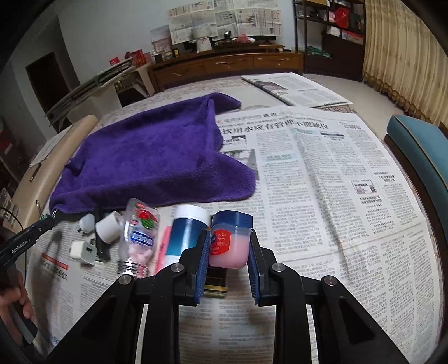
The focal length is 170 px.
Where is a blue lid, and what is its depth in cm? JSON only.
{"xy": [238, 219], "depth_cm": 11.0}
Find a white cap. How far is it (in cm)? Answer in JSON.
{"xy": [184, 211], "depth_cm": 14.8}
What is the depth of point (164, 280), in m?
0.064
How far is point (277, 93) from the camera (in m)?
0.327
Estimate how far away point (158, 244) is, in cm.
16.8
